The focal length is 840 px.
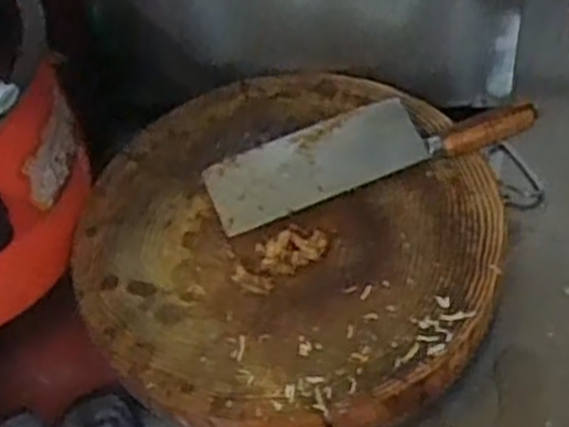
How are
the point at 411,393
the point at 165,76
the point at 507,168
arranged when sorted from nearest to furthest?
the point at 411,393 → the point at 507,168 → the point at 165,76

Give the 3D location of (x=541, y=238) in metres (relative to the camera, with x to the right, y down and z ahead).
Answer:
(0.259, 0.025, 0.820)

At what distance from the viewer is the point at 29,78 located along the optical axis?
0.69 m

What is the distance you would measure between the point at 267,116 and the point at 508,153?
252mm

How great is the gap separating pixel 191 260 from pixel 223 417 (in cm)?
15.6

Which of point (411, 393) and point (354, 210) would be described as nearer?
point (411, 393)

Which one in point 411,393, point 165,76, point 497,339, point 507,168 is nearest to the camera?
point 411,393

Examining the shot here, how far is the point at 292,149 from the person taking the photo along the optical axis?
80.3cm

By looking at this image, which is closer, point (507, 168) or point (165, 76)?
point (507, 168)

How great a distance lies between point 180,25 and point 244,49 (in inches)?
2.72

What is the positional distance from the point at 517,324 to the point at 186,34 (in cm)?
44.8

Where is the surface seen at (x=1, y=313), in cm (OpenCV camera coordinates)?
(-25.4, 9.2, 78.4)

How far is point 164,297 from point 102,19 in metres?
0.33

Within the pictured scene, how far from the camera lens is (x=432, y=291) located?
700 millimetres

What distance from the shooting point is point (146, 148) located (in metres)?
0.82

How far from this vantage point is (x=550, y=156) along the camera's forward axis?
2.860 ft

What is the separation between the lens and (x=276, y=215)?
784 millimetres

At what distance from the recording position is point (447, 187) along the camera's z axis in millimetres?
763

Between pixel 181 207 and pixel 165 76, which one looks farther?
pixel 165 76

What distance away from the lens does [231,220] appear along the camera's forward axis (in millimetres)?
776

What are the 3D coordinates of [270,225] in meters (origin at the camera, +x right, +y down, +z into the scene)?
(-0.011, 0.011, 0.759)

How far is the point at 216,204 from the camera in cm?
78.1

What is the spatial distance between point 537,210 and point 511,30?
0.604ft
